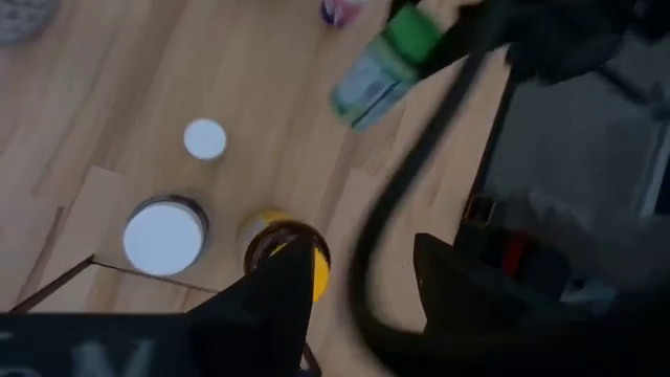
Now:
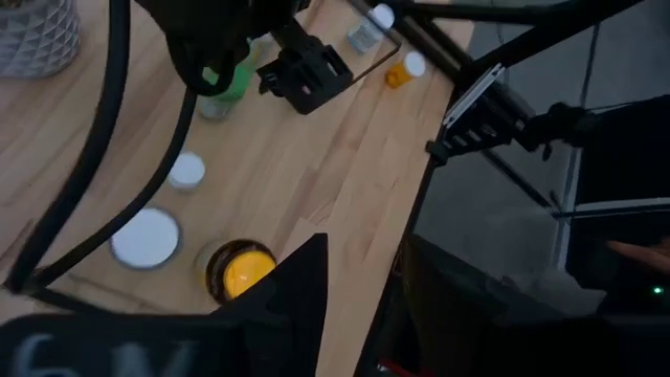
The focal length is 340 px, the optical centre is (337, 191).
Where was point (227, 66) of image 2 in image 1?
moved
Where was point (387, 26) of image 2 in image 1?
out of view
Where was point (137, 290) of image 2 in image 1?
[182, 272]
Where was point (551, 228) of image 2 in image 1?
[648, 135]
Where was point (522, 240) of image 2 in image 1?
[611, 149]
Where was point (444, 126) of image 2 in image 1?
hidden
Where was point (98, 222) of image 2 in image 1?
[130, 201]
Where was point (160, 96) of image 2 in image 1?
[168, 40]
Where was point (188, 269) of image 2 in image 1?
[232, 246]
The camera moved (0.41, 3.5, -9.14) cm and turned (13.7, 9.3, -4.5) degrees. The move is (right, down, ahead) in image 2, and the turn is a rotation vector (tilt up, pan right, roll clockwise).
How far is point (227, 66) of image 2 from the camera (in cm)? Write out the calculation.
In image 1: it moved, so can't triangulate
Depth ≈ 23.7 cm
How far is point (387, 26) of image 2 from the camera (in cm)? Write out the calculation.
In image 1: out of view, so can't triangulate
Depth ≈ 57.4 cm
